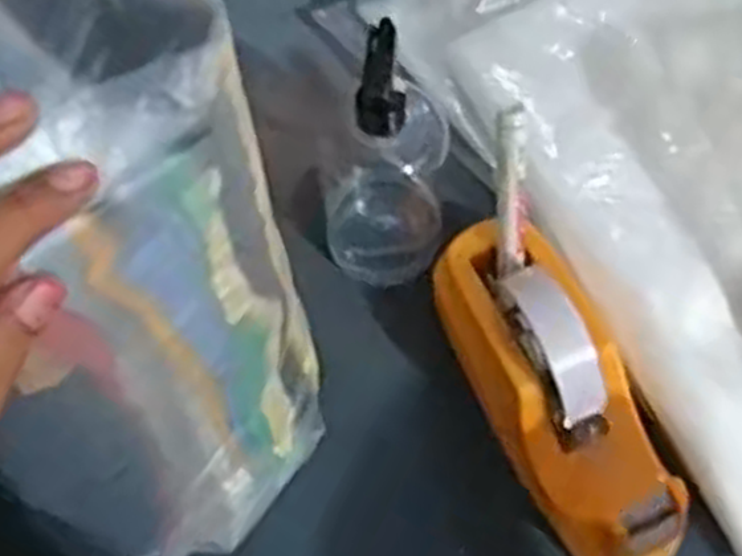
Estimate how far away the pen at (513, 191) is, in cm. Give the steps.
Opposite edges: (511, 105), (511, 274)
Actual size across the line of sight ≈ 9.1 cm
Size in pixels = 274 − 105 = 169 px
Focal length ≈ 1040 px
Distance = focal length × actual size ÷ size in pixels = 1040 × 9.1 ÷ 169 = 56.0 cm
